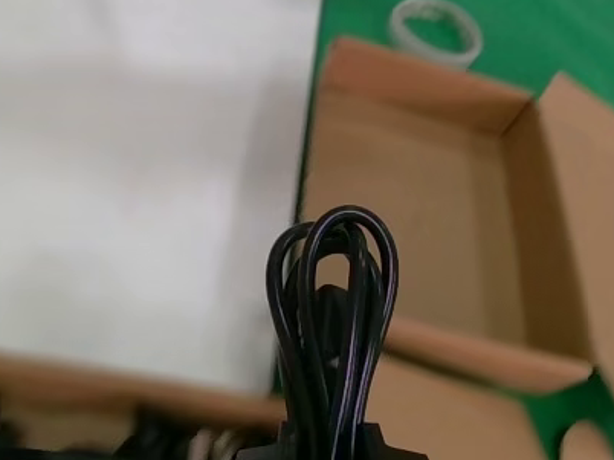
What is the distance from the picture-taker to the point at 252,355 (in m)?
0.357

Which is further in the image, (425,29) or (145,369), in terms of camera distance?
(425,29)

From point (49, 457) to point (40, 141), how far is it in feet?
0.704

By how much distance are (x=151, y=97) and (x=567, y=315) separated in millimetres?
332

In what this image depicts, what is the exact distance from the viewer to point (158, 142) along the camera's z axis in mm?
420

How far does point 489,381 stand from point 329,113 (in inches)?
9.40

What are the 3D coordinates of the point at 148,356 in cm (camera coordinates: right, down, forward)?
(-8.9, 7.2, 33.8)

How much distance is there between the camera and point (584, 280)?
0.411m

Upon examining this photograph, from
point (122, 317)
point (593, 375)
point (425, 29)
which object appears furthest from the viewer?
point (425, 29)

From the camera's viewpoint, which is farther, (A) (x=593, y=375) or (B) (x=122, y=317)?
(A) (x=593, y=375)

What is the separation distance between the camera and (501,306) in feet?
1.430

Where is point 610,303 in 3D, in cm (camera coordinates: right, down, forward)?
(21.0, 5.1, 41.7)

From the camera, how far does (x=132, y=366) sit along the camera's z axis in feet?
1.091

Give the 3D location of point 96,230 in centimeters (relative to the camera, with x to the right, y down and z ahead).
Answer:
(-13.1, 0.0, 37.0)

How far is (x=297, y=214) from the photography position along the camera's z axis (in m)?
0.422

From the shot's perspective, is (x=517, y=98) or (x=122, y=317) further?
(x=517, y=98)

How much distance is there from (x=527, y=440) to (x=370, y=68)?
0.298m

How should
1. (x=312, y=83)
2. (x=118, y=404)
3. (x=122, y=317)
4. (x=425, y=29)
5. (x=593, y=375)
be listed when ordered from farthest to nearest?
(x=425, y=29), (x=312, y=83), (x=593, y=375), (x=122, y=317), (x=118, y=404)

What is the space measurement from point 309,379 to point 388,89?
0.390 meters

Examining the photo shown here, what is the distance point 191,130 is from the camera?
0.434 meters

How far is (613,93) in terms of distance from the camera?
63.3cm

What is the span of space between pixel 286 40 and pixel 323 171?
5.61 inches

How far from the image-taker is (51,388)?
0.271 metres
